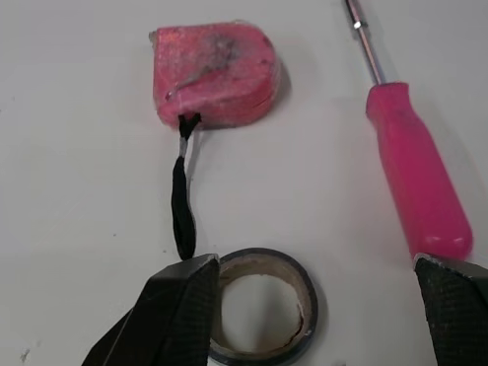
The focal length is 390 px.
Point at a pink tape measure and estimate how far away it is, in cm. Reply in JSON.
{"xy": [213, 74], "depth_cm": 16.8}
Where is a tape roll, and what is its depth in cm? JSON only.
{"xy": [260, 362], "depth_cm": 11.5}
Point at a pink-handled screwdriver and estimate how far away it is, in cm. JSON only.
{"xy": [415, 179], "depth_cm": 13.8}
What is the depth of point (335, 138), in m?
0.167
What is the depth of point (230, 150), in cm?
16.4
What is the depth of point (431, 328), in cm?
10.2
